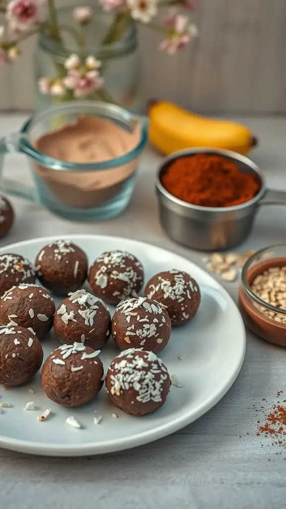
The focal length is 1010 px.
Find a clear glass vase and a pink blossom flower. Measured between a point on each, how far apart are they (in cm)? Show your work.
Clear glass vase: at (107, 53), depth ~ 93.6 cm
Pink blossom flower: at (178, 33), depth ~ 91.6 cm
Gap in the image plane ~ 6.6 cm
Depth gap = 93.6 - 91.6 = 2.0 cm
Straight-line distance = sqrt(gap in the image plane**2 + depth gap**2) = sqrt(6.6**2 + 2.0**2) = 6.9 cm
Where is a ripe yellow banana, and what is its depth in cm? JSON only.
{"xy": [194, 130], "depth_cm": 97.8}
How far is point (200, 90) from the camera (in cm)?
106.3
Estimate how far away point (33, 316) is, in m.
0.754
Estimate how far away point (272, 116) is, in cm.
108.1
